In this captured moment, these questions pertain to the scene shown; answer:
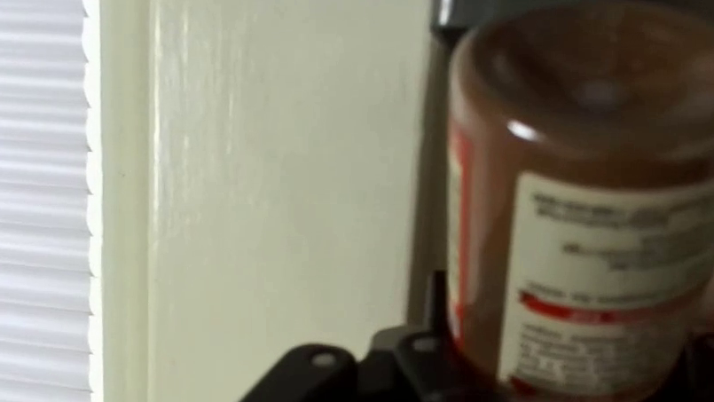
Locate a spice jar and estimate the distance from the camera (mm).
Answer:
[613,276], 94 mm

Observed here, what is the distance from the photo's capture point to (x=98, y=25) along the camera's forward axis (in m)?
0.32

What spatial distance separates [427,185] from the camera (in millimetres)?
190

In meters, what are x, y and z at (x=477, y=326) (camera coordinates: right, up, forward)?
(0.022, -0.022, 0.114)

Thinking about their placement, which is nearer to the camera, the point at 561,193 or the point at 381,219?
the point at 561,193

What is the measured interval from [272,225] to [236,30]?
0.06 metres

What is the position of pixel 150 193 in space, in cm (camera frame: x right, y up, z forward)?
(-6.5, 0.2, 21.2)

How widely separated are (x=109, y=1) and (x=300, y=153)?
6.89 inches

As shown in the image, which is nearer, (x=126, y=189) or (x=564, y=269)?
(x=564, y=269)

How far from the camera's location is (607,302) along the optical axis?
0.10 m

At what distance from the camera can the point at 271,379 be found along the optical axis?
113mm

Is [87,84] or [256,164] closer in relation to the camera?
[256,164]

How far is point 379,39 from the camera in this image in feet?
0.61

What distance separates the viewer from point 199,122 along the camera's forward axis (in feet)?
0.67

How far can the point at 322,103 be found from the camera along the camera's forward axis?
0.19 meters

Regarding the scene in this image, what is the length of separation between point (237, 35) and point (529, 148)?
129 mm

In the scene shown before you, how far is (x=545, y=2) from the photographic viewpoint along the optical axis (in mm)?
111

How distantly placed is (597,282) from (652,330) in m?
0.02
